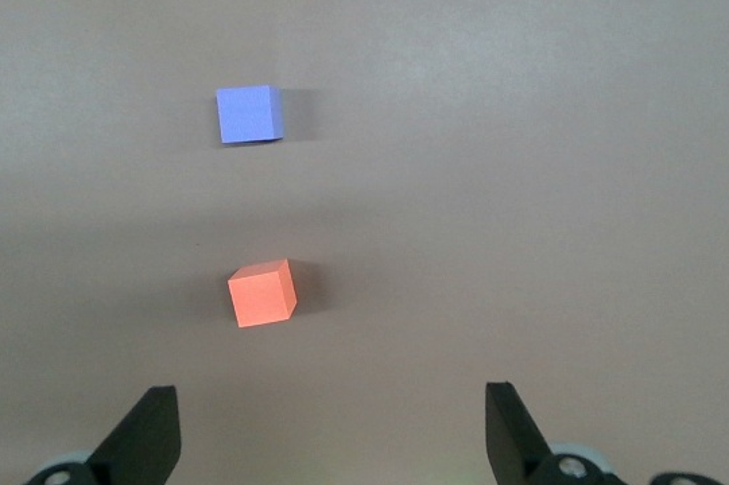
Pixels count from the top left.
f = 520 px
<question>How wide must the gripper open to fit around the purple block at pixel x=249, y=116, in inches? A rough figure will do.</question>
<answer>about 3in</answer>
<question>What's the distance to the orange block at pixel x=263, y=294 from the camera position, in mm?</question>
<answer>about 618mm</answer>
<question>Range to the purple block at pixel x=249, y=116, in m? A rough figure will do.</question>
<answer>about 0.58m</answer>
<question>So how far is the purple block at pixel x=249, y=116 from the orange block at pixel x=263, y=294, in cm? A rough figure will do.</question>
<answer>about 21cm</answer>
